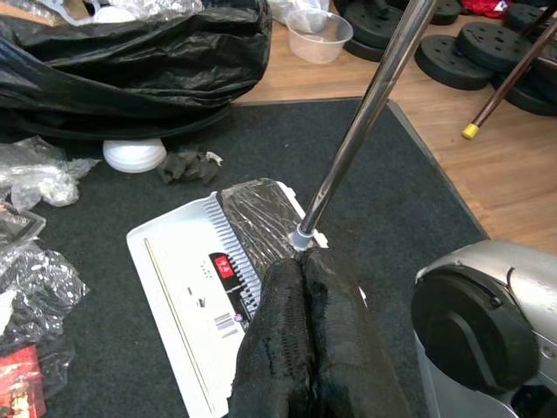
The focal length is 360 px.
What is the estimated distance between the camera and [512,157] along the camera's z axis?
0.796 meters

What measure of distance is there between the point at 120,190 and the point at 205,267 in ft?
0.623

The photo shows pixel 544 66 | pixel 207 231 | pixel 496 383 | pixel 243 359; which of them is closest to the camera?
pixel 243 359

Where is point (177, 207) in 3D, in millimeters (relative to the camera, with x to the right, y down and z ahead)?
(-159, 1, 545)

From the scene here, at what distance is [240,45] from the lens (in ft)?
1.800

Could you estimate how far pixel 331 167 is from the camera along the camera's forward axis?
34.2 cm

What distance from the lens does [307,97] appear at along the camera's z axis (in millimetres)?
778

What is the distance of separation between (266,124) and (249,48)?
0.163 m

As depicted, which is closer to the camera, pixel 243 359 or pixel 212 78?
pixel 243 359

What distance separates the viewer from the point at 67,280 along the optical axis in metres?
0.448

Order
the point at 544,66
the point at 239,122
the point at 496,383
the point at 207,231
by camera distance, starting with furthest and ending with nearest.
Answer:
the point at 544,66, the point at 239,122, the point at 207,231, the point at 496,383

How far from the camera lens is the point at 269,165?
0.630 m

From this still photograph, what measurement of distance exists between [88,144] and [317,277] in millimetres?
599

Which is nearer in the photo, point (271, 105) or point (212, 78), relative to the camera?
point (212, 78)

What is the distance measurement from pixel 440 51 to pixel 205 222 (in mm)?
796

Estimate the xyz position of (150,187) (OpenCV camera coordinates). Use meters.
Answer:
(-0.204, -0.031, 0.558)

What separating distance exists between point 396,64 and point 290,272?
212mm

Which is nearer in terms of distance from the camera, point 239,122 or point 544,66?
point 239,122

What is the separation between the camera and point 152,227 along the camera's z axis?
0.510 metres

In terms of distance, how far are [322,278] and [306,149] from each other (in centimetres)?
60.8

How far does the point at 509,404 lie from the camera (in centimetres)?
23.8

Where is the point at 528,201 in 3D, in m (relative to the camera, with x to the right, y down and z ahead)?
(0.508, -0.012, 0.720)

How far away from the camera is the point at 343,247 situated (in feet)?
1.842
